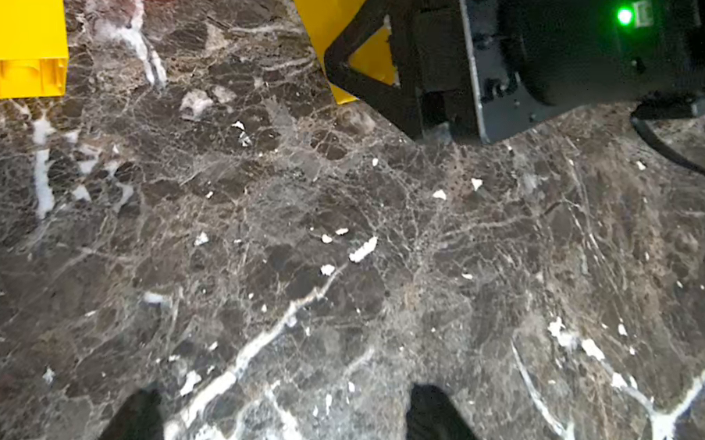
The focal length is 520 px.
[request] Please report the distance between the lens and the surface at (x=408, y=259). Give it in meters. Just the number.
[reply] 0.273
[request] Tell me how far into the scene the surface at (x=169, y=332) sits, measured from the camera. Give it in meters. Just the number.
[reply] 0.207
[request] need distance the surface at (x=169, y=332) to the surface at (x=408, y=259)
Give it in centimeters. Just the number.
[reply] 12.0
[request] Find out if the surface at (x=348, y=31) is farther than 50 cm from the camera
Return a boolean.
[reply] False
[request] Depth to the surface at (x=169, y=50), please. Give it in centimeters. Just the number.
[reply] 23.0
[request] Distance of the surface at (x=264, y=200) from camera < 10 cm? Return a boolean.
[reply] False
